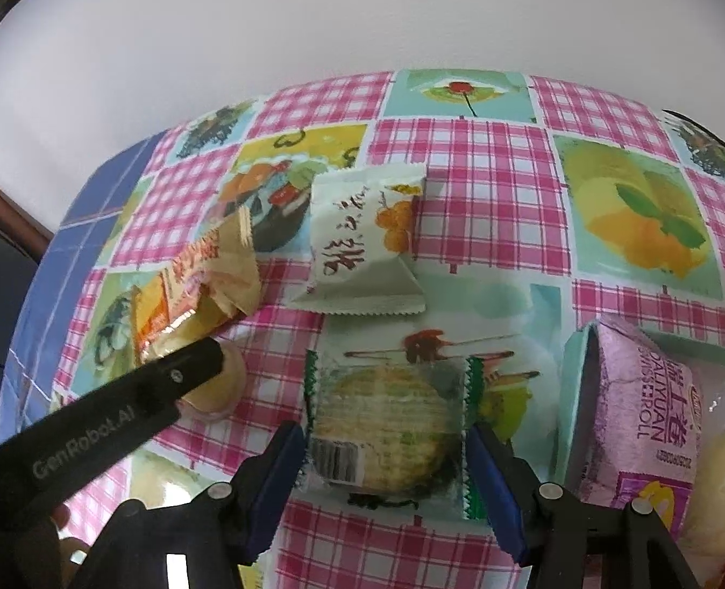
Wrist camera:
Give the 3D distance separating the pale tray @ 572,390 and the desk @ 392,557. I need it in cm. 10.1 cm or so.
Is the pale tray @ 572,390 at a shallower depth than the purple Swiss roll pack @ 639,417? no
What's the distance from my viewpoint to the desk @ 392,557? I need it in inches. The desk @ 392,557 sits about 4.2 in away.
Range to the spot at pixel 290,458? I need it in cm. 9.1 cm.
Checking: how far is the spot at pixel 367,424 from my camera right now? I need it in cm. Maybe 12.0 cm.
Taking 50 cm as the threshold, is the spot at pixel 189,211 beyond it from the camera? no
